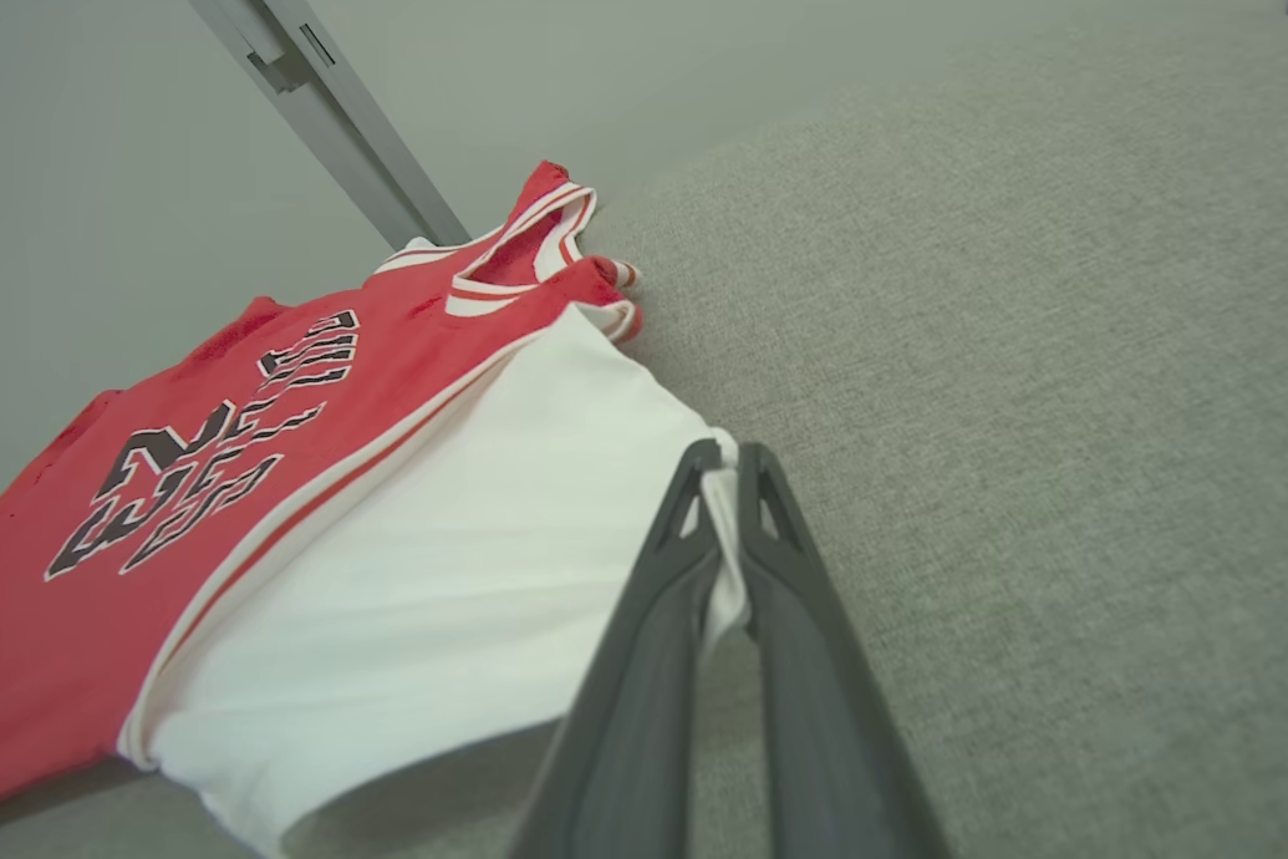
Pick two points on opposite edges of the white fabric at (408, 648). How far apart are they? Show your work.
Real size ~ 13.0 cm
Edges: (220, 820), (680, 402)
Apparent size = sqrt((680 - 220)**2 + (820 - 402)**2) = 622 px
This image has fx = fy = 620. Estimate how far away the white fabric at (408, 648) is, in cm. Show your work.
Depth = focal length * real size / apparent size = 620 * 13.0 / 622 = 13.0 cm
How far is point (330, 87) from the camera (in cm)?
53.6
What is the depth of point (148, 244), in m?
0.586
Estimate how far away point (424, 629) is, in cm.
13.0
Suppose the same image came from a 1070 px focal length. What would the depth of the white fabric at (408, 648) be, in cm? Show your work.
Depth = focal length * real size / apparent size = 1070 * 13.0 / 622 = 22.4 cm
